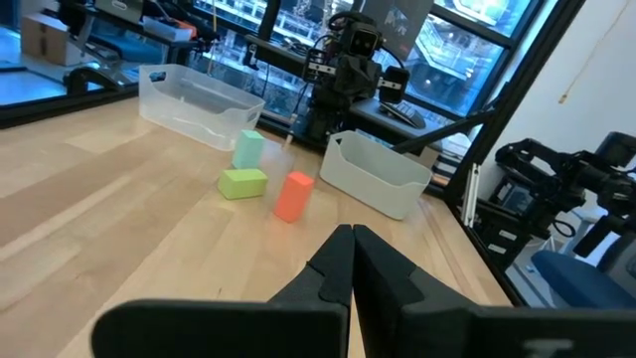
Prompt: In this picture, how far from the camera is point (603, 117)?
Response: Point (603, 117) is at a depth of 106.0 in.

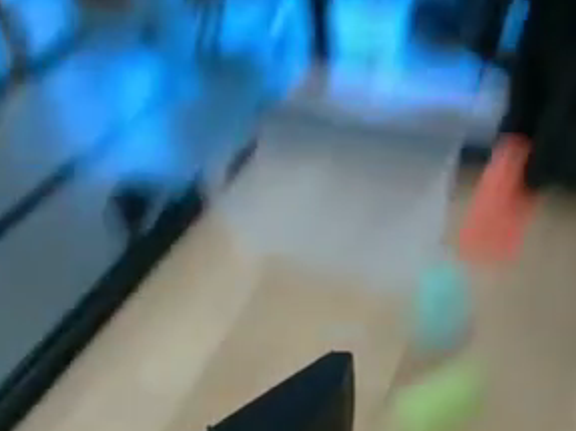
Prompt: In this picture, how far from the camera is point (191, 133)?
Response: Point (191, 133) is at a depth of 104.5 in.

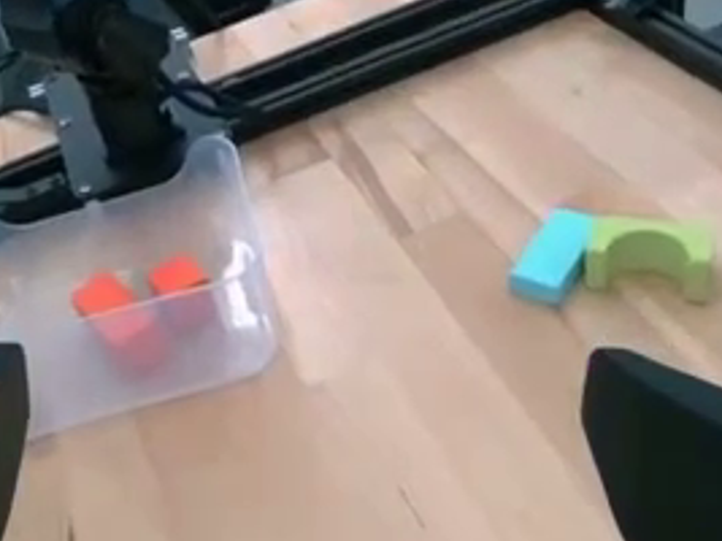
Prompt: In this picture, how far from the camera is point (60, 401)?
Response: Point (60, 401) is at a depth of 18.6 in.

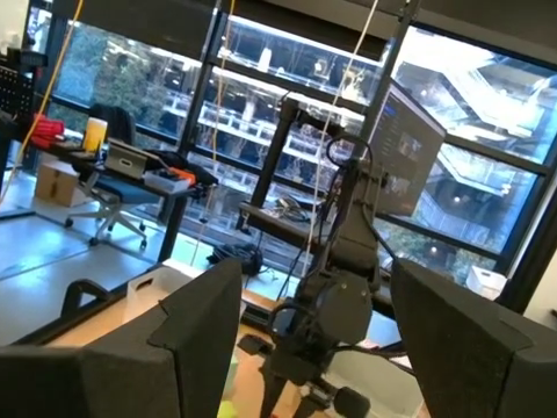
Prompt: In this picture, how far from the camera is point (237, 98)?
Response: Point (237, 98) is at a depth of 141.5 in.

